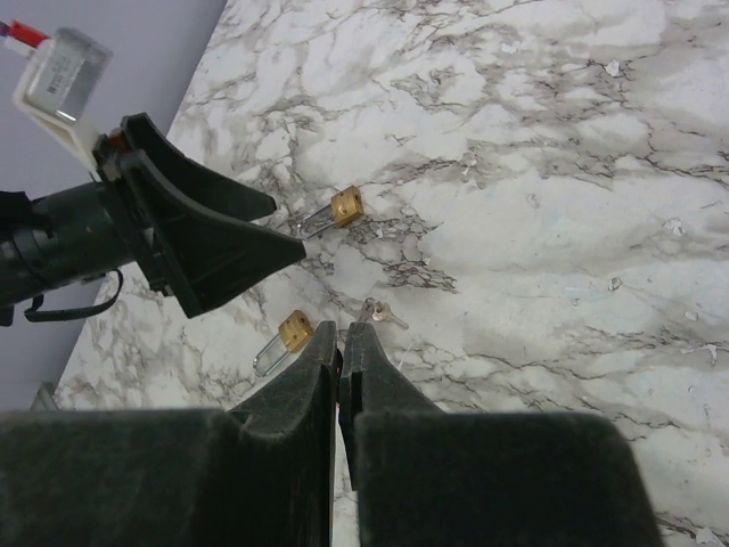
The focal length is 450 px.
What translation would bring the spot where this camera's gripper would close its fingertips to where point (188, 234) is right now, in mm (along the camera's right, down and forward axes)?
(-96, -42, 110)

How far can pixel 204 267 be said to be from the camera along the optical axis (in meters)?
0.272

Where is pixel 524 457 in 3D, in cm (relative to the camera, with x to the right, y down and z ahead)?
(1.1, 1.3, 3.2)

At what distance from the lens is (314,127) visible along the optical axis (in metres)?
0.472

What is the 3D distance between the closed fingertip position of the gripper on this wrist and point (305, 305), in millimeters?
266

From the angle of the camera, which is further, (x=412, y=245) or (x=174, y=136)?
(x=174, y=136)

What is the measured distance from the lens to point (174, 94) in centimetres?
68.4

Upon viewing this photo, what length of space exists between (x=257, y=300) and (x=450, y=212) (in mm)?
216

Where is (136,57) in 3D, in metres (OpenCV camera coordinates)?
(-0.329, -0.311, 0.632)

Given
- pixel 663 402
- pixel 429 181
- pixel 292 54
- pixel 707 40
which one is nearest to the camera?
pixel 663 402

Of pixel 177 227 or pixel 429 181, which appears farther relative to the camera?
pixel 429 181

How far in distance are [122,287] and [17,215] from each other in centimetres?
39.6

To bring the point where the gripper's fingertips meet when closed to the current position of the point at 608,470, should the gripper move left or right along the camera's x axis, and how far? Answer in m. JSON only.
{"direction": "right", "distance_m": 0.024}

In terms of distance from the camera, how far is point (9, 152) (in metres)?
0.568

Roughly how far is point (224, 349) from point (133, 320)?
0.202 metres

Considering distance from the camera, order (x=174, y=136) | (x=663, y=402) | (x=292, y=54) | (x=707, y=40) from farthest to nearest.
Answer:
(x=174, y=136) → (x=292, y=54) → (x=707, y=40) → (x=663, y=402)

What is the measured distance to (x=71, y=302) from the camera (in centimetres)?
67.6

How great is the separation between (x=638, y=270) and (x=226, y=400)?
37.0 centimetres

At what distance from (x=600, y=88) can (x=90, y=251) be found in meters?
0.348

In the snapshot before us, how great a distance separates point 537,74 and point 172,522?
1.233ft

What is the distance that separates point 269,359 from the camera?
42.0cm

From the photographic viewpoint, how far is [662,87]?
0.280 metres

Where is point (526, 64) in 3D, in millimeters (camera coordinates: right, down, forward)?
(123, -162, 342)

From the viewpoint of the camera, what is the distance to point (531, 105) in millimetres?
331

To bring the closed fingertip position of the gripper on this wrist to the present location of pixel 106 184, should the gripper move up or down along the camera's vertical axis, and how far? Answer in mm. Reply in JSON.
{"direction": "up", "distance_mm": 69}

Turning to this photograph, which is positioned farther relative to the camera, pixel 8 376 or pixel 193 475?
pixel 8 376

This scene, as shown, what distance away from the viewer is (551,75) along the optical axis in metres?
0.327
